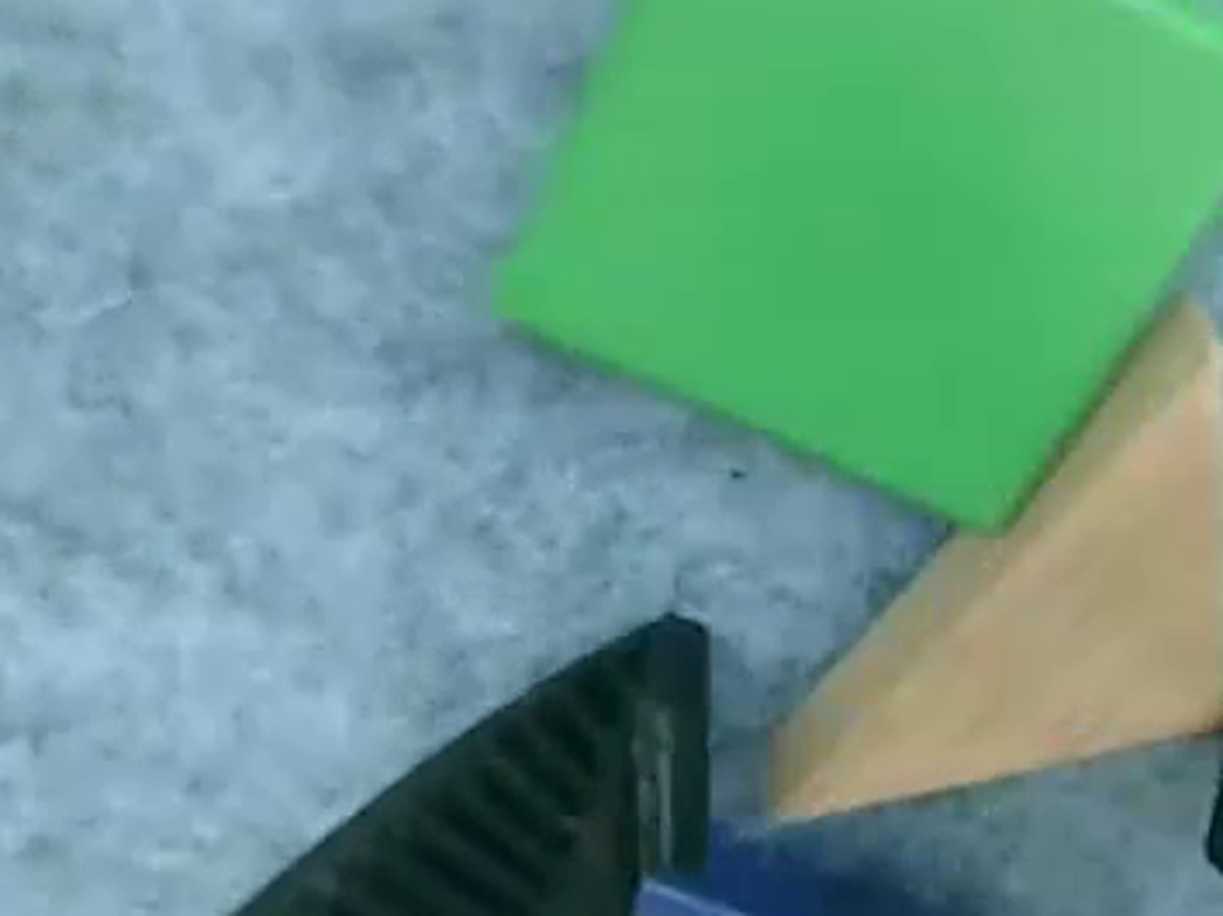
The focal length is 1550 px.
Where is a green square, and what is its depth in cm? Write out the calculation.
Location: (910, 139)
Opposite edges: (617, 28), (1165, 293)
Span in pixels = √((1165 - 617)² + (293 - 28)²) = 609 px
Physical span ≈ 3.5 cm
Depth = focal length × physical span / span in pixels = 1550 × 3.5 / 609 = 8.9 cm
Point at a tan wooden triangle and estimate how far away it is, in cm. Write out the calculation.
Location: (1055, 641)
Opposite edges: (961, 536), (1173, 735)
Span in pixels = √((1173 - 961)² + (735 - 536)²) = 291 px
Physical span ≈ 2.0 cm
Depth = focal length × physical span / span in pixels = 1550 × 2.0 / 291 = 10.7 cm
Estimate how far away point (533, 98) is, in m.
0.098
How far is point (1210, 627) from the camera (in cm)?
10.4
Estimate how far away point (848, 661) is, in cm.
11.7
